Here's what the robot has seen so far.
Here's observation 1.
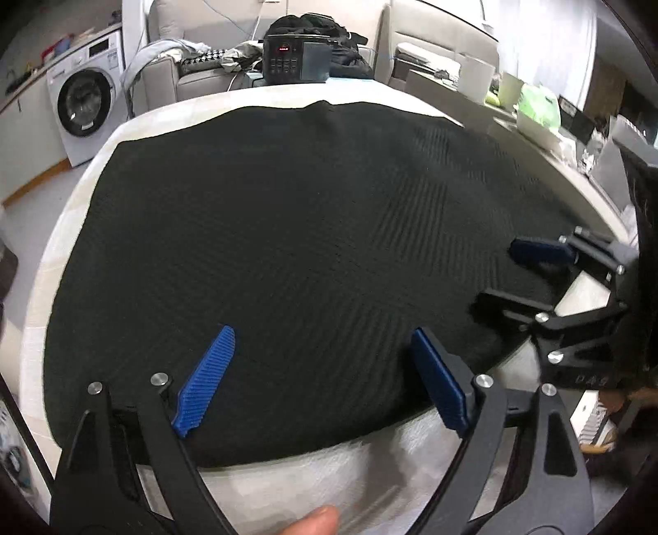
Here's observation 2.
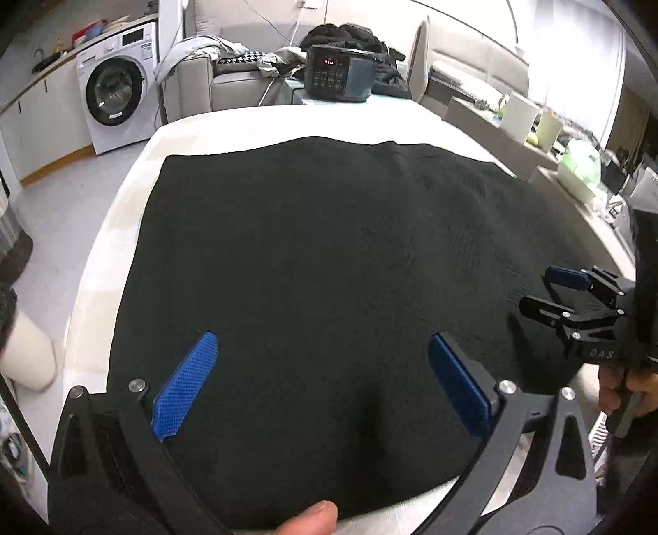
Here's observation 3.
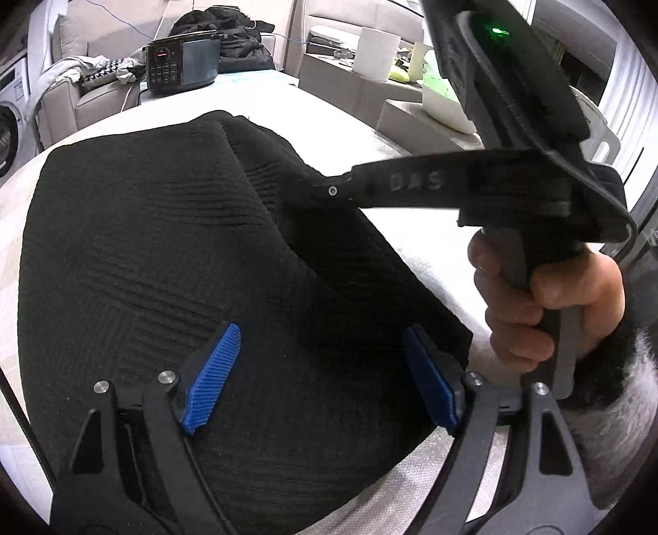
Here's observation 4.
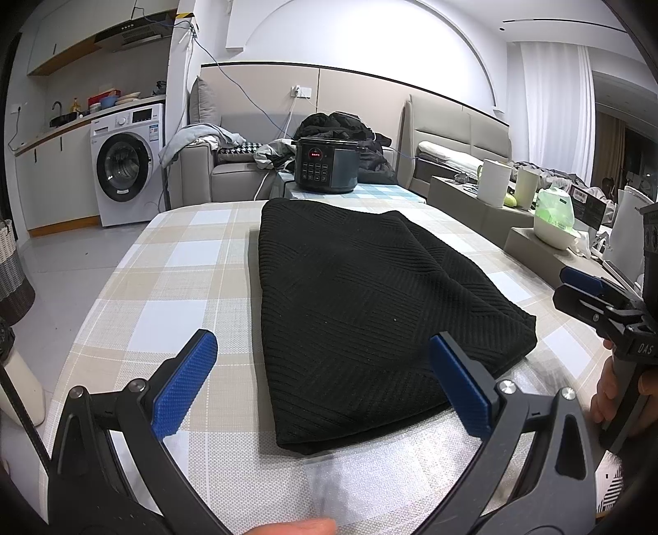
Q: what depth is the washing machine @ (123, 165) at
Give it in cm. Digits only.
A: 143.1
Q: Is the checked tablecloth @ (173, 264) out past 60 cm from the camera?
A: No.
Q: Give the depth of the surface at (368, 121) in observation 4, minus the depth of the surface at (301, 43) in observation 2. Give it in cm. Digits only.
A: 102.3
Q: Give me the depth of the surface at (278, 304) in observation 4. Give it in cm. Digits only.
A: 26.3
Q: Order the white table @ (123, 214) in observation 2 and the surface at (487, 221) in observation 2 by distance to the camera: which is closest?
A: white table @ (123, 214) in observation 2
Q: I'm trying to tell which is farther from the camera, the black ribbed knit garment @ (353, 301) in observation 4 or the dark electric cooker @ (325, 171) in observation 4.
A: dark electric cooker
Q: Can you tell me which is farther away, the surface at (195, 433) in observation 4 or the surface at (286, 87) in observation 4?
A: surface at (286, 87) in observation 4
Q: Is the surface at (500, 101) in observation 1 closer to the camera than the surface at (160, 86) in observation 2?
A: Yes.
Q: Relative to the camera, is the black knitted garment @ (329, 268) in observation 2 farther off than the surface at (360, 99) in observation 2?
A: No.
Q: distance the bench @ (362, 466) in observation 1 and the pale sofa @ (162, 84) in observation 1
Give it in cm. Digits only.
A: 180.8
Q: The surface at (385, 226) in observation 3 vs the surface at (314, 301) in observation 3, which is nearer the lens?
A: surface at (314, 301) in observation 3
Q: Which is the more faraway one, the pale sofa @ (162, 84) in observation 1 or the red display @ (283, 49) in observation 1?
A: pale sofa
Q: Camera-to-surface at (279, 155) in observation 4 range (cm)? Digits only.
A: 158.4
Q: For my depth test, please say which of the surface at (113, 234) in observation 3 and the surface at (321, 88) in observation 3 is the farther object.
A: surface at (321, 88) in observation 3
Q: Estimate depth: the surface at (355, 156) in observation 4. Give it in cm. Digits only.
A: 108.5
